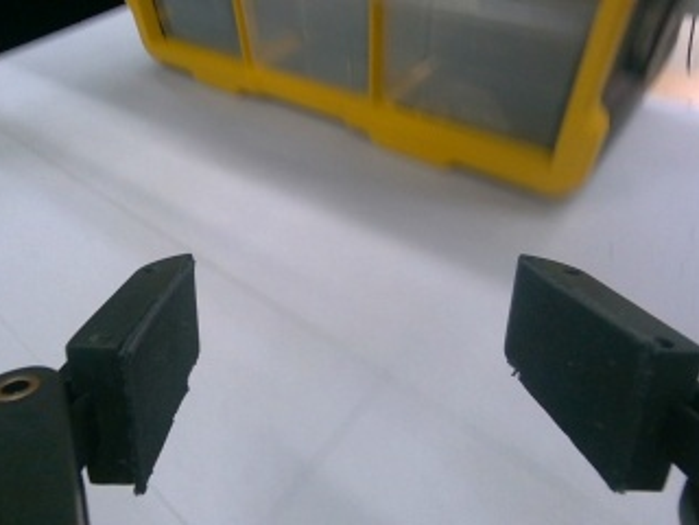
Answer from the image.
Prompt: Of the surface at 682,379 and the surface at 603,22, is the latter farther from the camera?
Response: yes

